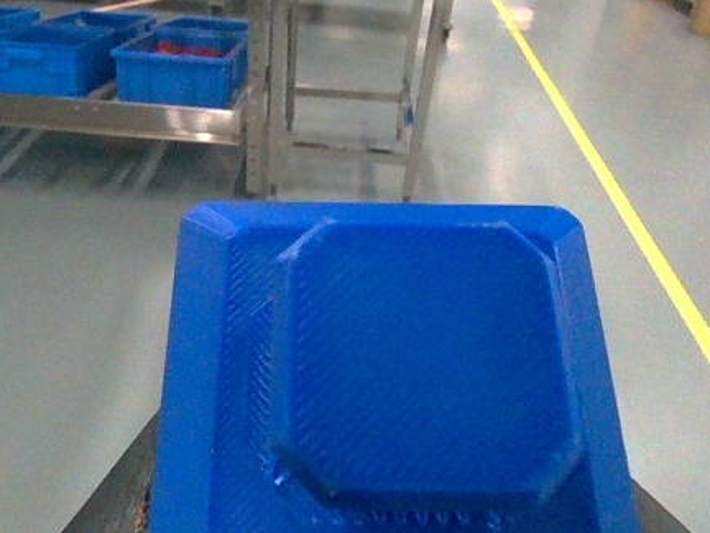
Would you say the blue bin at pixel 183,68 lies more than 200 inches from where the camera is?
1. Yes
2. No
2.
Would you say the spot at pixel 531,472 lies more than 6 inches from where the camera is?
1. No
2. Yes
1.
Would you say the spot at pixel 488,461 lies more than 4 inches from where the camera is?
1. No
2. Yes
1.
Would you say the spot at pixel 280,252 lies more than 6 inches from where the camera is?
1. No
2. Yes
1.
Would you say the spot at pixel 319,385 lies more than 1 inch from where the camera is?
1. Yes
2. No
1.
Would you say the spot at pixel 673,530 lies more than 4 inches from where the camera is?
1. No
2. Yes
1.
